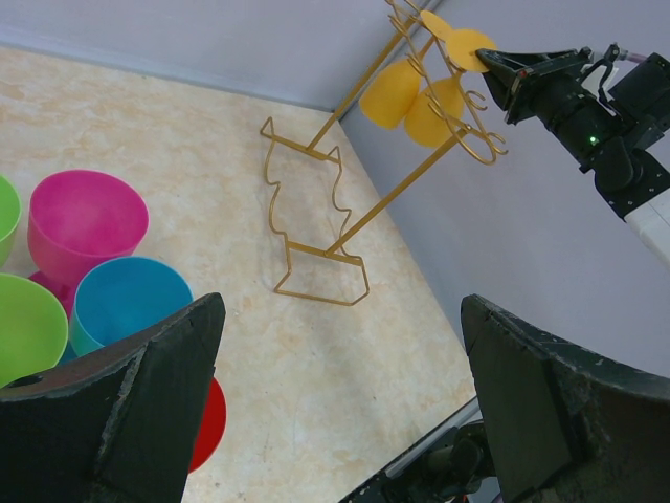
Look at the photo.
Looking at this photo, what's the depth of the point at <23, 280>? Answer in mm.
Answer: ~271 millimetres
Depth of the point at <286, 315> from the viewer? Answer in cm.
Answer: ~59.6 centimetres
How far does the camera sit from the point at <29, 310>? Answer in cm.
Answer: ~28.7 centimetres
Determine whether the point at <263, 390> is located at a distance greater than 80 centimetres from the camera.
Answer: nope
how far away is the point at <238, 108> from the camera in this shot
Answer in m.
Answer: ~0.782 metres
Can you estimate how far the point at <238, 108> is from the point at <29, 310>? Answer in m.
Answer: ~0.589 metres
